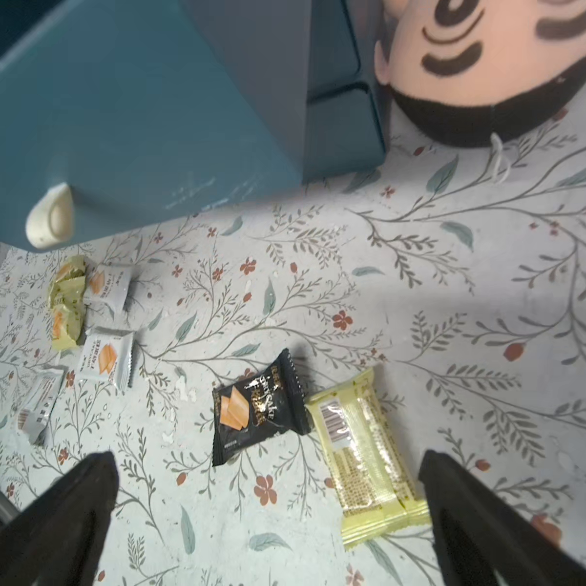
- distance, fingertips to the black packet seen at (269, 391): 14.1 cm
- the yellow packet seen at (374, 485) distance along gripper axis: 6.2 cm
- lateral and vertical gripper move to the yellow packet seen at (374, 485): Right by 6.2 cm and down by 9.5 cm
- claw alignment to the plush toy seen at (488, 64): Right by 11.7 cm and up by 11.0 cm
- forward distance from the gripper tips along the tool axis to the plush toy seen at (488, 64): 14.6 cm
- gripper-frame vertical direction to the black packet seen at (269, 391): Down
